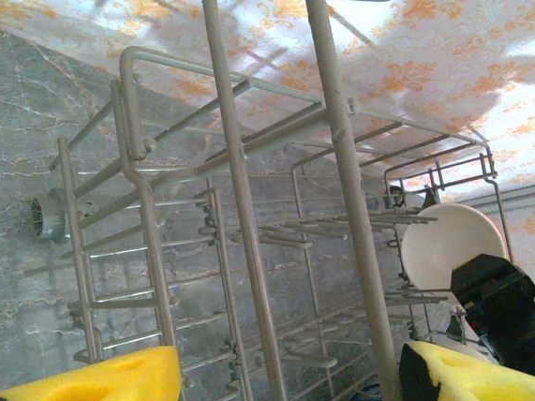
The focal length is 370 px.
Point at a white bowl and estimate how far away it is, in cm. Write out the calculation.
Position in the image: (435, 247)
Edges: (404, 266), (489, 219)
Size in the image = sqrt((489 - 404)^2 + (266 - 219)^2) = 97 px
Physical size ≈ 10.8 cm
Depth = focal length * physical size / size in the image = 370 * 10.8 / 97 = 41.2 cm
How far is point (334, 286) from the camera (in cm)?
46.4
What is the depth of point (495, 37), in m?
0.29
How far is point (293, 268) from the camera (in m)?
0.42
